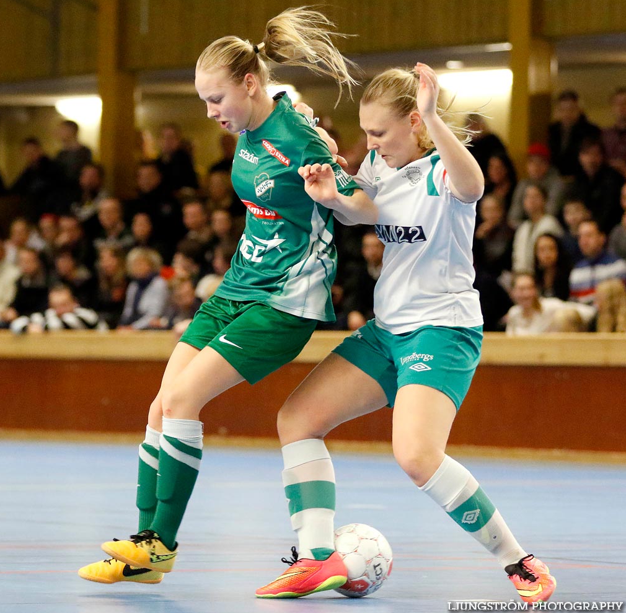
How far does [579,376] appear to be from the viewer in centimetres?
1698

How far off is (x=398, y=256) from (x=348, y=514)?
383 centimetres

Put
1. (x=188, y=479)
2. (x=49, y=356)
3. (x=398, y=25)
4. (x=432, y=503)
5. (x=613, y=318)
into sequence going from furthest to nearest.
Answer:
(x=398, y=25), (x=49, y=356), (x=613, y=318), (x=432, y=503), (x=188, y=479)

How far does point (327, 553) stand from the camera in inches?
306

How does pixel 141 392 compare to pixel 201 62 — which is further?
pixel 141 392

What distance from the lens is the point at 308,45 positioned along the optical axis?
7934 mm

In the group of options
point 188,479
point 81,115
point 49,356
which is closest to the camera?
point 188,479

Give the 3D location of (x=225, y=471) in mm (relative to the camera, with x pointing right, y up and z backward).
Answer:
(-561, -1054, -15883)

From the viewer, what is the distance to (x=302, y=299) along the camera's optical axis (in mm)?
7797

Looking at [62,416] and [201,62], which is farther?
[62,416]

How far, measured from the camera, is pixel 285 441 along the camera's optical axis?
26.0ft

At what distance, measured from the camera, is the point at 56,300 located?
70.7ft

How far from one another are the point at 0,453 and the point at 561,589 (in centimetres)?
1130

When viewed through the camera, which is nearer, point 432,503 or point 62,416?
point 432,503

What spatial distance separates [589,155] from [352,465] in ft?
14.2

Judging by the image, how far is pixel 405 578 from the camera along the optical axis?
26.9 ft

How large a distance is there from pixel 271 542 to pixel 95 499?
9.94ft

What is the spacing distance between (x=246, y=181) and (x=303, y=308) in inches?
18.0

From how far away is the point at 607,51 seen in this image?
82.9 ft

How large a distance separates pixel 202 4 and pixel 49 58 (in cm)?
304

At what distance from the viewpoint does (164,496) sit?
25.2 feet

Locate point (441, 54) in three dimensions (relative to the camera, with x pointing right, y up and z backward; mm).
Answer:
(1310, 2570, -25313)

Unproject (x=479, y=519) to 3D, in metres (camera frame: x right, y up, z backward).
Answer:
(0.49, -0.63, -7.33)
